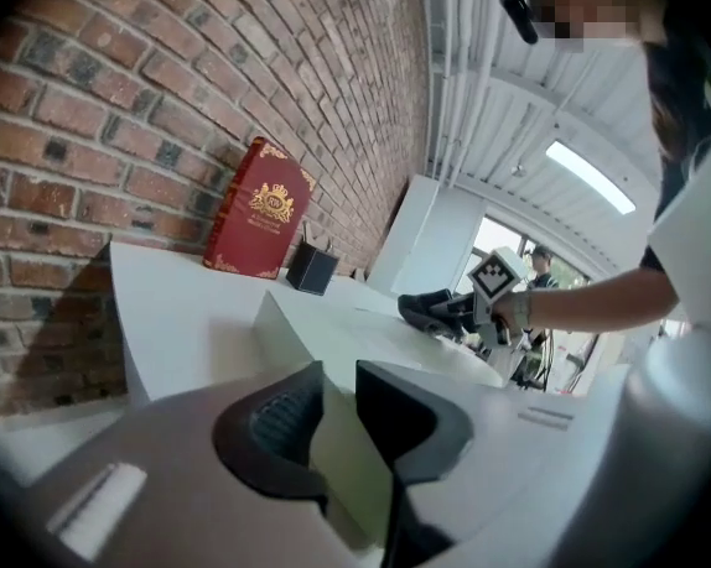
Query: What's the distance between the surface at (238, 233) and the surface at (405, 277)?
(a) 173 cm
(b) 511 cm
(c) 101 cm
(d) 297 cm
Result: d
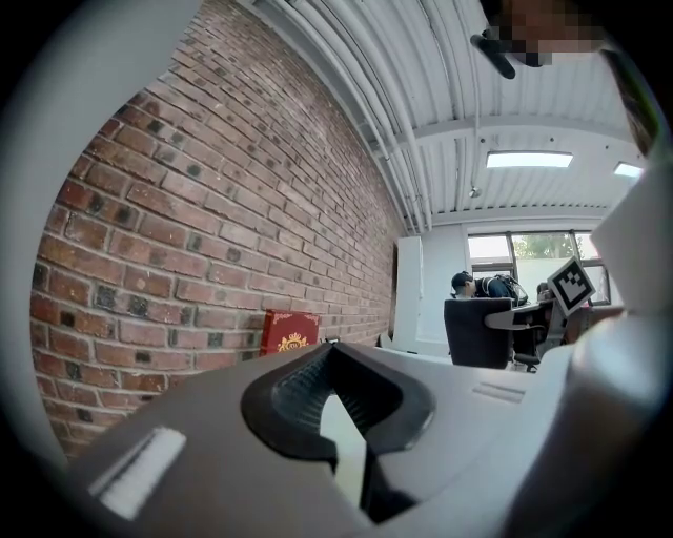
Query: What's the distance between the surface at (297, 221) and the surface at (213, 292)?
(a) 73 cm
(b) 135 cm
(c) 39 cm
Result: c
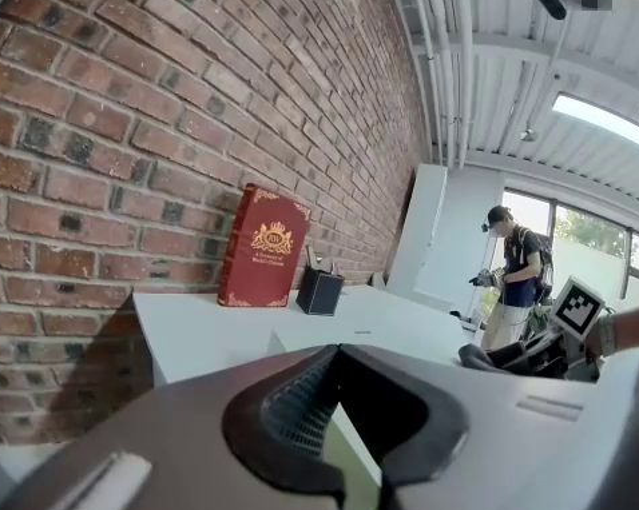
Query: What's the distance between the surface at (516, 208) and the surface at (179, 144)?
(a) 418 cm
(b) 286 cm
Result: a
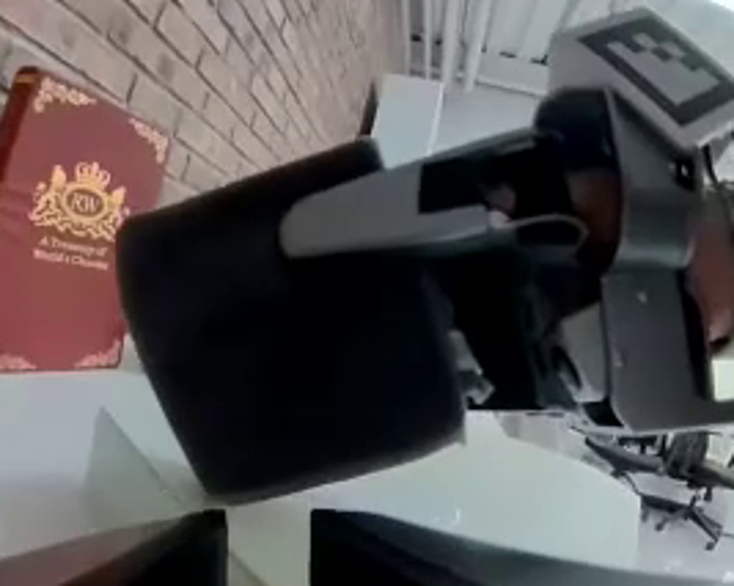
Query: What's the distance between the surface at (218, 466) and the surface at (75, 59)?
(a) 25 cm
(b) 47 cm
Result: b
